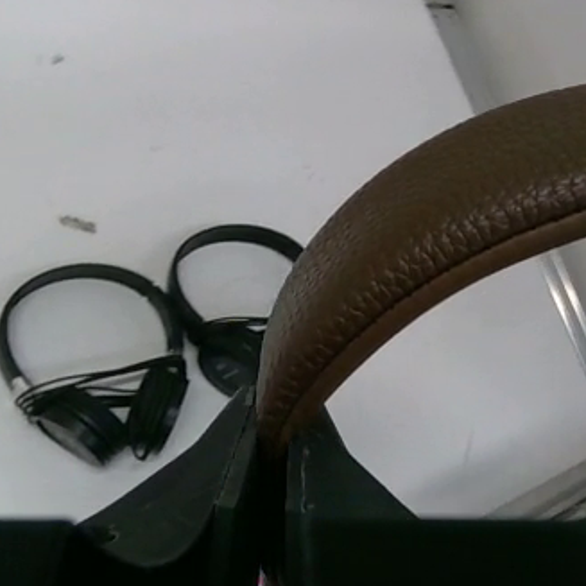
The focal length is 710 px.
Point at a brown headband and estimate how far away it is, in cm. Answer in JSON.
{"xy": [560, 167], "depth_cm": 8.9}
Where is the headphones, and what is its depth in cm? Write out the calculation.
Location: (74, 409)
Opposite edges: (1, 374), (181, 354)
Size in pixels = √((181 - 1)² + (374 - 354)²) = 181 px
True size ≈ 13.8 cm
Depth = focal length · true size / size in pixels = 710 · 13.8 / 181 = 54.1 cm
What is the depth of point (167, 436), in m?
0.541
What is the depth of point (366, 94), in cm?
84.0
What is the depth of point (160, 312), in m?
0.612
